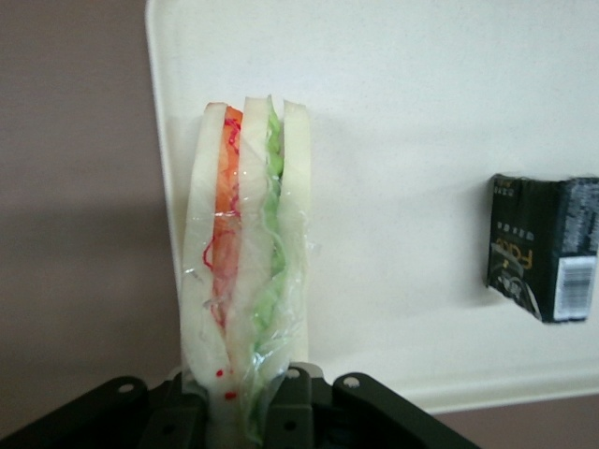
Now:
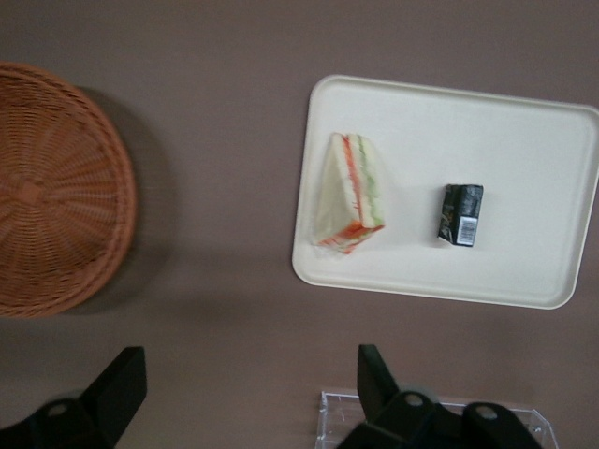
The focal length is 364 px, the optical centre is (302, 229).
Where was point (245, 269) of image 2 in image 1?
hidden
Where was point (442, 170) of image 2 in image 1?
[480, 146]
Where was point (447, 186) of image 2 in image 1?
[498, 181]
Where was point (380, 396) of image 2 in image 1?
on the gripper
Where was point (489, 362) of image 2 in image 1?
out of view
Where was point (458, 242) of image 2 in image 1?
[556, 317]
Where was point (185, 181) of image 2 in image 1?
out of view
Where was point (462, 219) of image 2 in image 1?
[563, 264]
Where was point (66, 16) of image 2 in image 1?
out of view
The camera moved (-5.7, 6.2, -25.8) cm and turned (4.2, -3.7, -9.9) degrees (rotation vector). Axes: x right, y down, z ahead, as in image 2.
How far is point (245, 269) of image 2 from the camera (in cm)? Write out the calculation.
Same point in image 1: hidden, so can't triangulate
Estimated depth ≈ 48.1 cm
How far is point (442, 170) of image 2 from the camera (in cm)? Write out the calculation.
Same point in image 1: (480, 146)
Lens distortion: small
Without the rotation = (480, 146) rotated by (-4.2, 3.7, 9.9) degrees = (518, 206)
Shift in x = 518 - 442 = 76 px
Pixels from centre = 518 - 302 = 216 px
Depth = (focal length * move right - pixels from centre * move ahead) / shift = (364 * (-5.7) - 216 * (-25.8)) / 76 = (-2074.8 - (-5572.8)) / 76 = 3498 / 76 = 46.0 cm
